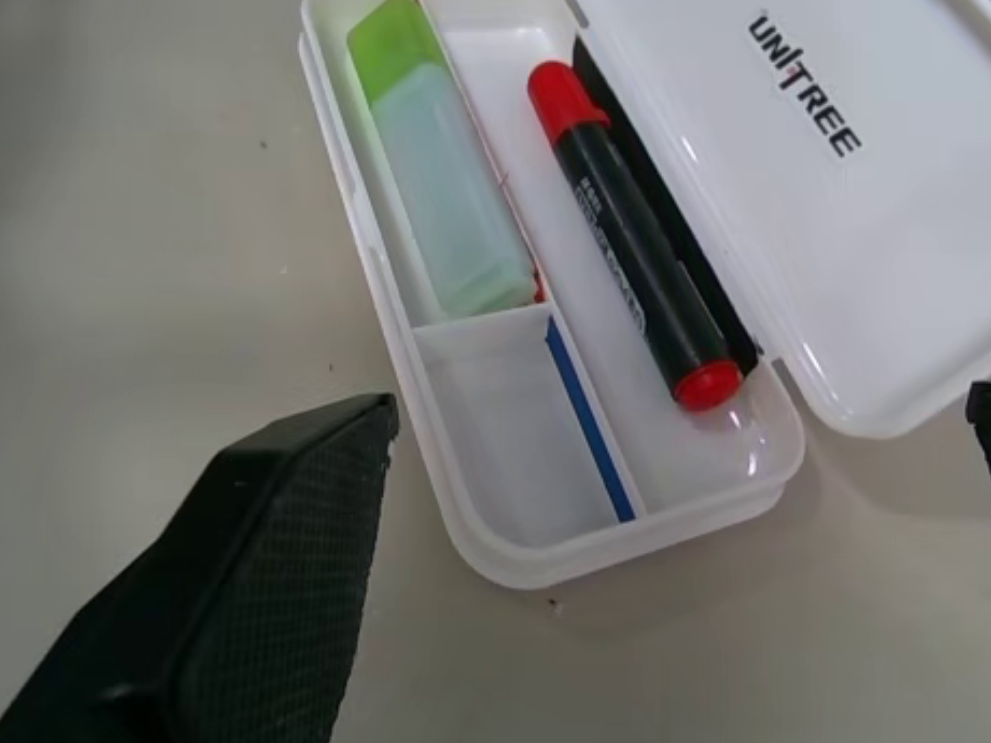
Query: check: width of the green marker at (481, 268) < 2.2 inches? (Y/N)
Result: Y
